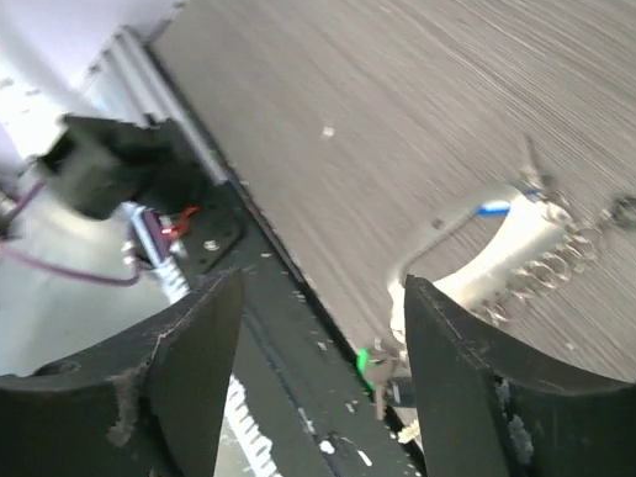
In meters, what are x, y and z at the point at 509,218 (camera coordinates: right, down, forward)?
(0.138, -0.014, 0.343)

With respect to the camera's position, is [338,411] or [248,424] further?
[248,424]

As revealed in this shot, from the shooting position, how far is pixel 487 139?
1.196ft

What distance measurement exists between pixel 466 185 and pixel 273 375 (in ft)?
0.745

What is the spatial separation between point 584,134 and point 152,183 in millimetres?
365

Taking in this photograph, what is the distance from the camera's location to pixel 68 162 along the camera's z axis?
410 mm

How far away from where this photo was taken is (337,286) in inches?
16.11

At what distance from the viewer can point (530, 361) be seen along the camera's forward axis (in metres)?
0.081

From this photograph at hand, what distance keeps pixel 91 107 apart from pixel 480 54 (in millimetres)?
340

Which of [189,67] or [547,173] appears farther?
[189,67]

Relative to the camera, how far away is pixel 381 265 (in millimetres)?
391

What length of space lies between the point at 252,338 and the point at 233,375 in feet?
0.125

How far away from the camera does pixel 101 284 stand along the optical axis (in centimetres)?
57.7

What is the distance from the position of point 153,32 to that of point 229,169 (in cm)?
30.4

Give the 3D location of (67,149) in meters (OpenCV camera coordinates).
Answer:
(-0.212, -0.075, 0.409)

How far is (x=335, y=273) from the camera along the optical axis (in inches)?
16.25

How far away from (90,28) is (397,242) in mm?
544

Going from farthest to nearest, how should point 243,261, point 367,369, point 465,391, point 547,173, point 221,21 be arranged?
point 221,21
point 243,261
point 367,369
point 547,173
point 465,391

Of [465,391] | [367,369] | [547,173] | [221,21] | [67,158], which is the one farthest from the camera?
[221,21]

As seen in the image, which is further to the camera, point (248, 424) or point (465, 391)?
point (248, 424)

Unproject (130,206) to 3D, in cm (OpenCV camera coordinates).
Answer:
(-22.4, -3.8, 58.0)

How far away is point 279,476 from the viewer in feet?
1.312

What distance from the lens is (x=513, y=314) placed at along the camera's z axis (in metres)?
0.331
